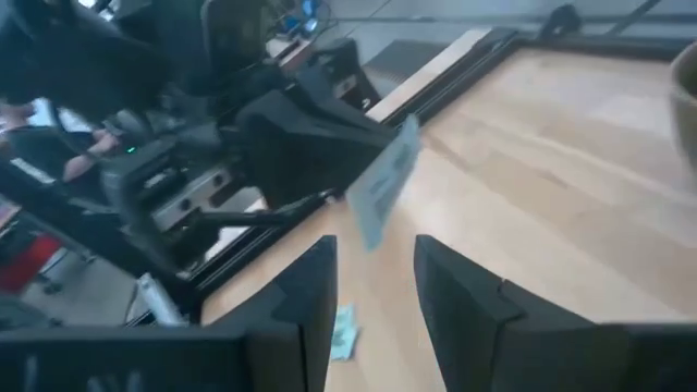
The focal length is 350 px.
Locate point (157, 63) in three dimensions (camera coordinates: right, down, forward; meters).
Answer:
(-0.113, -0.079, 0.210)

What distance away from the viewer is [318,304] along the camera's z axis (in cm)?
7.0

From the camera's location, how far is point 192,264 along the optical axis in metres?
0.172

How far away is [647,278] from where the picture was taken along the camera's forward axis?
274 mm

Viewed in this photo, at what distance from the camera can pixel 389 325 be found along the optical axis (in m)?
0.377

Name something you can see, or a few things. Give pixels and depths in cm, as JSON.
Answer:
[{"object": "sachet", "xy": [387, 190], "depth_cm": 15.2}]

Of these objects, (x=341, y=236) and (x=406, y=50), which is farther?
(x=406, y=50)

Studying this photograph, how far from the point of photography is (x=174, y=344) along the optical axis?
0.035m

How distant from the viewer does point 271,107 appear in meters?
0.174

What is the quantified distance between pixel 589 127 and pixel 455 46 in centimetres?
42.6

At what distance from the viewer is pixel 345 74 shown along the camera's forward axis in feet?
0.828

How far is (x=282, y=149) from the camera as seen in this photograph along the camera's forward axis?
18.1 cm

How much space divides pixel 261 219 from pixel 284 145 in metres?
0.454

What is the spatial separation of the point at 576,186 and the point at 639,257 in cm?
9.8

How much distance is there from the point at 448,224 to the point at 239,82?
0.311m

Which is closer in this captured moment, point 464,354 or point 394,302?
point 464,354

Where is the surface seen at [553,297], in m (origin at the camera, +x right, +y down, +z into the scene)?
(0.178, 0.089, 0.302)

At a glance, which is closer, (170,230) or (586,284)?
(170,230)
